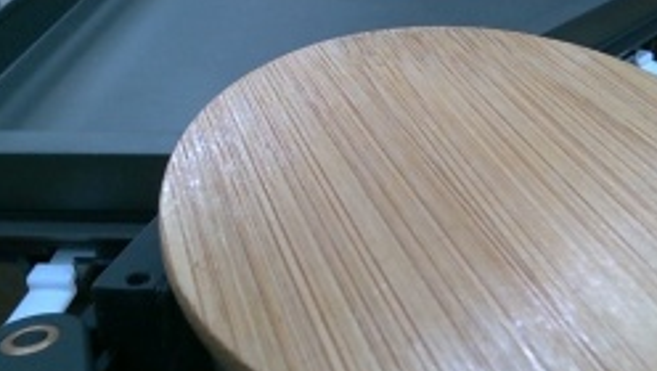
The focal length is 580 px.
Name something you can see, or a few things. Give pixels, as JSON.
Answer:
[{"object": "lid", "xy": [486, 258]}]

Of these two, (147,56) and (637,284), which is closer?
(637,284)

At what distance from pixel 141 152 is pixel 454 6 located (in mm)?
159

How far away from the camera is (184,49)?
0.224m

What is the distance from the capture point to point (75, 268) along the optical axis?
0.156m

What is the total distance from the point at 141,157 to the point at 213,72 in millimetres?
75

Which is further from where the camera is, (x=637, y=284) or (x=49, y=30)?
(x=49, y=30)

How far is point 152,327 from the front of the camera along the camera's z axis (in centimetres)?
7.9

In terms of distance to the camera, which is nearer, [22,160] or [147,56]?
[22,160]

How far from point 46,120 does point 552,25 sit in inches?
6.57

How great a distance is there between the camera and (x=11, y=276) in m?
0.173

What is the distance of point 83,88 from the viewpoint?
0.672ft

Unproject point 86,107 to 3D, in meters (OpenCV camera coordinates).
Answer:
(-0.079, -0.026, 0.197)

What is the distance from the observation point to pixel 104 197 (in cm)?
15.2

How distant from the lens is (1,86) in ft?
0.683

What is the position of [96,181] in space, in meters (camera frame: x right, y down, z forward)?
(-0.058, -0.001, 0.150)

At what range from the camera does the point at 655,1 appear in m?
0.221

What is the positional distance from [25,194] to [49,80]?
0.068m
